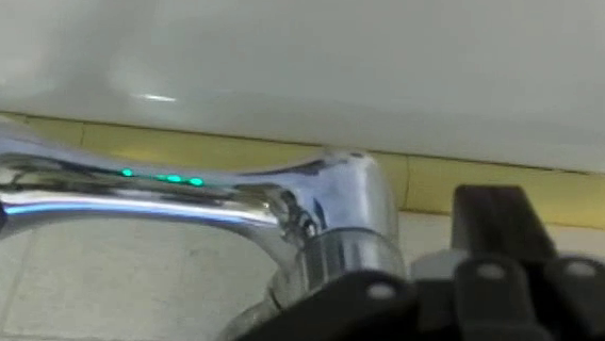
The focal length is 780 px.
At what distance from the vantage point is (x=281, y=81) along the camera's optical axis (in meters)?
0.388

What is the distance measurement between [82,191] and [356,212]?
0.226ft

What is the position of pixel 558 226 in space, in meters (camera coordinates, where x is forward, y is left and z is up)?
(0.401, -0.134, -0.029)

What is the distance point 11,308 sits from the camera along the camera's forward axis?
0.967ft

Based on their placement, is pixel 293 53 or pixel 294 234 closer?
pixel 294 234

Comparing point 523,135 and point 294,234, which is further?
point 523,135

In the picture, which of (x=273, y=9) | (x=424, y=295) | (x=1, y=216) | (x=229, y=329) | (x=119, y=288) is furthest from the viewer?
(x=273, y=9)

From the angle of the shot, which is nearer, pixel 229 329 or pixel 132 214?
pixel 132 214

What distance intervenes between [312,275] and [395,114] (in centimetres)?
22.3

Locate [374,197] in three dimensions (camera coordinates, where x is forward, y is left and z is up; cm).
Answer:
(21.2, -2.0, -0.7)

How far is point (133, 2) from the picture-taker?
0.364 meters

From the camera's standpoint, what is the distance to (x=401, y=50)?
383 millimetres

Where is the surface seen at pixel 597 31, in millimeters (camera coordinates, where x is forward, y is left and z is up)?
(379, -146, 69)

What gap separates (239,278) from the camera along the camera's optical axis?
31.9 centimetres

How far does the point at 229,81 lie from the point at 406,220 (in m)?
0.113

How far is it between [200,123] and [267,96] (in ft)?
0.118

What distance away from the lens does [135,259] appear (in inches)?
12.64

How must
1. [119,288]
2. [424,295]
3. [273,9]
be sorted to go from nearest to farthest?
[424,295], [119,288], [273,9]

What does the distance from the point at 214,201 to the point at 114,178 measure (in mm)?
26

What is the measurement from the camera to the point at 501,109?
402 millimetres

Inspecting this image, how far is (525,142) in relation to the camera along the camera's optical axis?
410mm

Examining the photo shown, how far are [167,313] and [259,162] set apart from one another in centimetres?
11.1

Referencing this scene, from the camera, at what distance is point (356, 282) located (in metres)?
0.120
